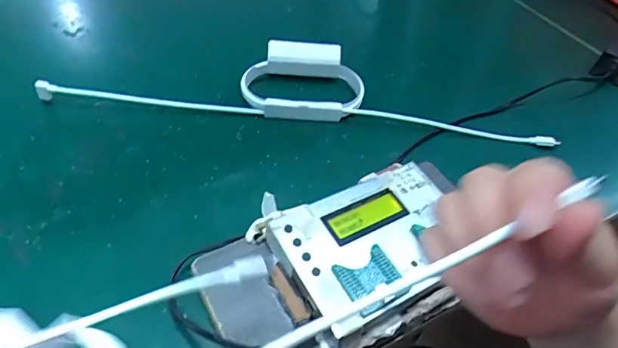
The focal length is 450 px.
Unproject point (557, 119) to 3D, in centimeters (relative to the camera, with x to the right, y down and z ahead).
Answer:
(32.9, -7.2, 59.0)

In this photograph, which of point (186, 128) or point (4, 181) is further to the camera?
point (186, 128)

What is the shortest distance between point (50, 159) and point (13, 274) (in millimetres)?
114

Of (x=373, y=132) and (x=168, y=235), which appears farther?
(x=373, y=132)

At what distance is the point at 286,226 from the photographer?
32.5cm

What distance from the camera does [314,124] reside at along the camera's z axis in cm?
46.5

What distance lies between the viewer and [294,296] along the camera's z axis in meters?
0.313

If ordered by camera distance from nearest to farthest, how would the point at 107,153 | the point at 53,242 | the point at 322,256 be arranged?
the point at 322,256
the point at 53,242
the point at 107,153

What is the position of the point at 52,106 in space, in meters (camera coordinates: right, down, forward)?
(-0.260, -0.069, 0.452)

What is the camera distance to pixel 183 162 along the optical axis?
1.372 feet

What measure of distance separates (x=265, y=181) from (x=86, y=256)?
6.25 inches

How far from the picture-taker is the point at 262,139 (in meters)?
0.446

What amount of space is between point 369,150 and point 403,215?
123mm

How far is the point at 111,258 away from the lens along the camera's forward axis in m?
0.348

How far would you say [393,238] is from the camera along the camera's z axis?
32.9cm

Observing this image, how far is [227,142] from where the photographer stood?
44.1 centimetres

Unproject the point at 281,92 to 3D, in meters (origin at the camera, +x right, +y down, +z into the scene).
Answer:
(-0.032, -0.094, 0.517)

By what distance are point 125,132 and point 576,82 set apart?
499 millimetres

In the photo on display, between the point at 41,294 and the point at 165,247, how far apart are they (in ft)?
0.300

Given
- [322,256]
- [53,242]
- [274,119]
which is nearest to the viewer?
[322,256]

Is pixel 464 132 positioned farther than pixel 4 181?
Yes

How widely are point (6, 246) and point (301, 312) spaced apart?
23.5 centimetres

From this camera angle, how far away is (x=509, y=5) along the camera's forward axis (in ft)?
2.205
